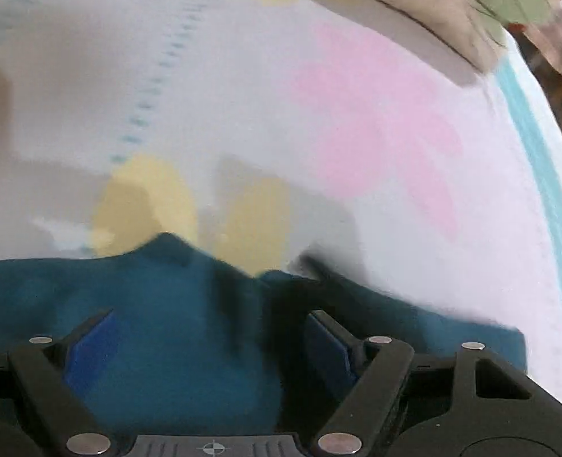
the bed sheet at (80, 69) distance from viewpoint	0.26 metres
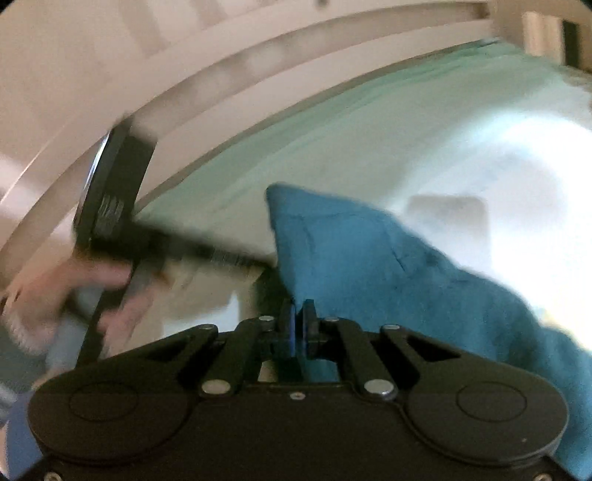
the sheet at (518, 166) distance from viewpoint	0.30 metres
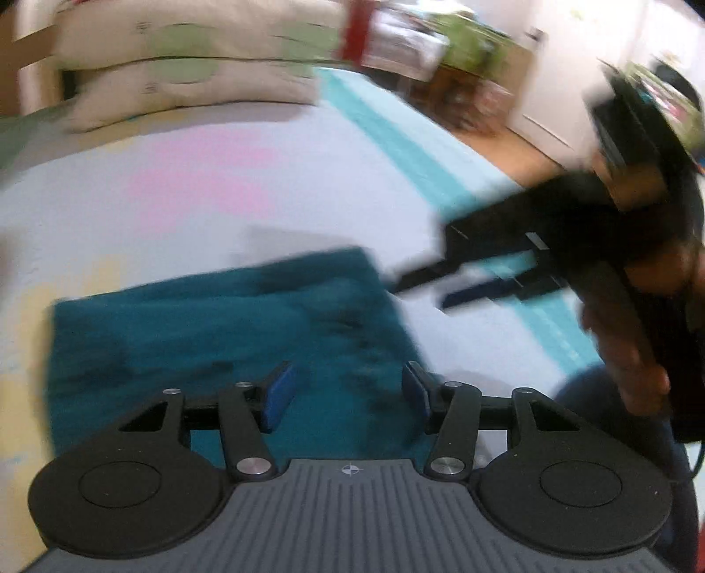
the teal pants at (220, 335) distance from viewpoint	0.21 metres
